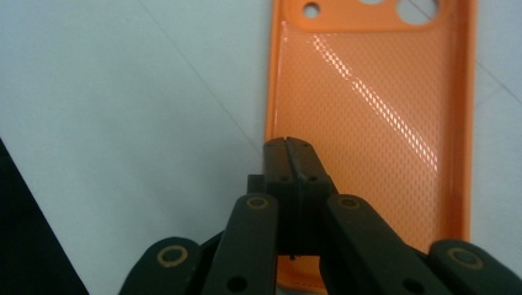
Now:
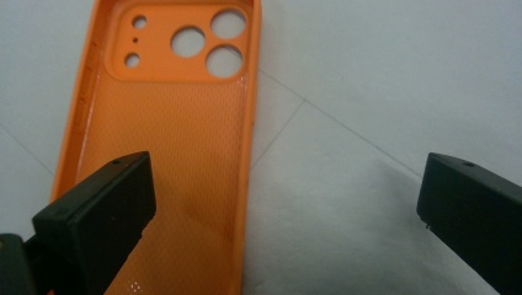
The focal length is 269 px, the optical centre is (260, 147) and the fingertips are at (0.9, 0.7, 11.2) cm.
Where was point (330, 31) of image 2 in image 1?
out of view
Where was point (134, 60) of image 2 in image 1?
[313, 10]
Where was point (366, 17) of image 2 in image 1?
out of view
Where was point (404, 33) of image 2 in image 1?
out of view
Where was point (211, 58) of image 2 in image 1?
[399, 4]
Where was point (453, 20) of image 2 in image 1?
out of view
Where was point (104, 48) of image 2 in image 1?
[281, 0]
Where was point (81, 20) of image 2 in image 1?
out of view
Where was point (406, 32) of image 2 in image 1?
out of view
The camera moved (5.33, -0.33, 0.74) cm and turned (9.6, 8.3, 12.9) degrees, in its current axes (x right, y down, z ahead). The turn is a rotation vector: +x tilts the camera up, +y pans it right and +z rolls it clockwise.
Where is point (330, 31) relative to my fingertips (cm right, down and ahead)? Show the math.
In image 1: out of view, so can't triangulate
Depth by eye ≈ 12.2 cm
Right of the camera = (x - centre x) · depth / focal length = (330 - 260) · 12.2 / 269 = 3.2 cm
Down from the camera = (y - centre y) · depth / focal length = (31 - 147) · 12.2 / 269 = -5.3 cm
From the fingertips = (right, down, depth) - fingertips = (3.2, -5.3, 12.2) - (0.9, 0.7, 11.2) = (2.3, -6.0, 1.0) cm
Between the fingers? no
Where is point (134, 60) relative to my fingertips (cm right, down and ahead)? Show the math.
In image 1: (313, 10)
Lens distortion: small
Corrected for the turn = (313, 10) rotated by (-9.6, -8.3, -12.9) degrees = (247, 60)
Parallax in x = 247 - 134 = 113 px
Pixels from centre = 247 - 260 = -13 px
Depth = (focal length · move right - pixels from centre · move ahead) / parallax = (269 · 5.33 - (-13) · 0.74) / 113 = (1433.77 - (-9.62)) / 113 = 1443.39 / 113 = 12.8 cm
Right of the camera = (x - centre x) · depth / focal length = (134 - 260) · 12.8 / 269 = -6.0 cm
Down from the camera = (y - centre y) · depth / focal length = (60 - 147) · 12.8 / 269 = -4.1 cm
From the fingertips = (right, down, depth) - fingertips = (-6.0, -4.1, 12.8) - (0.9, 0.7, 11.2) = (-6.9, -4.8, 1.6) cm
Between the fingers? no
